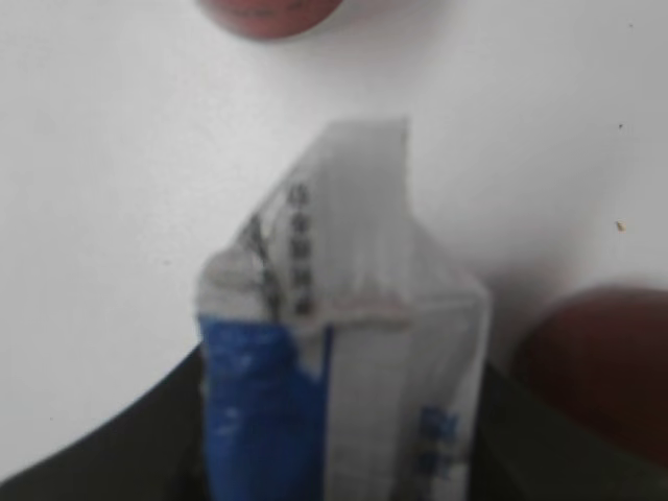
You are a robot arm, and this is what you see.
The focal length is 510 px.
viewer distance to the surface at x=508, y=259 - 0.135 m
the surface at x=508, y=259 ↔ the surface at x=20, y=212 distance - 0.131 m
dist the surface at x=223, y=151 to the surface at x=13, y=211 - 0.060 m
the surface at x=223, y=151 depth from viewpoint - 0.134 m
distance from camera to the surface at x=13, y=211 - 0.139 m
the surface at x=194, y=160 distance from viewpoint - 0.134 m
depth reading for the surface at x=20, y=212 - 0.139 m
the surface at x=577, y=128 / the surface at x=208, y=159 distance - 0.094 m
